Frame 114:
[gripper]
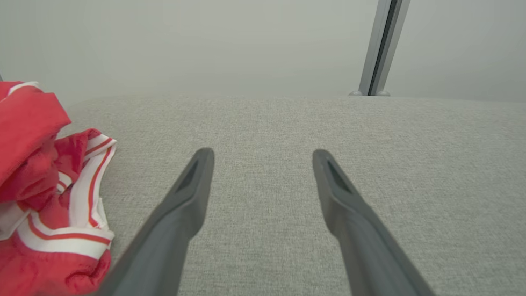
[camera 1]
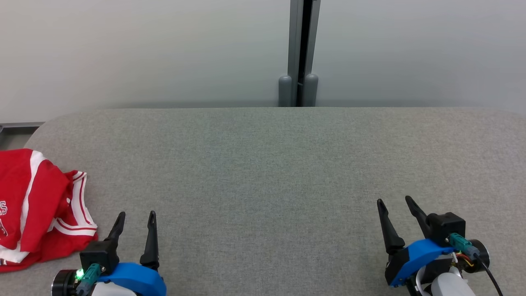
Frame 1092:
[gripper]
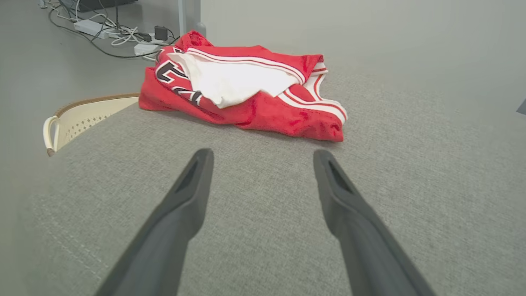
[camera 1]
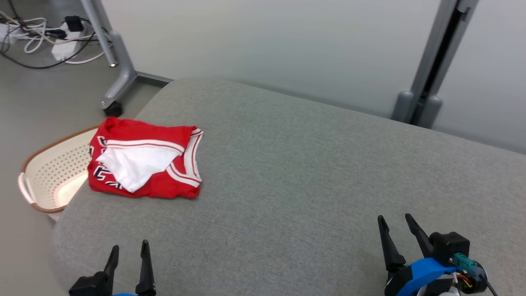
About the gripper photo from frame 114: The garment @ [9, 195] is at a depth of 16.8cm.
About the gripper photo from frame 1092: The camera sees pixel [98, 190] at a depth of 20.2cm.
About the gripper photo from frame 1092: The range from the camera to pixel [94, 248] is 17.0cm.
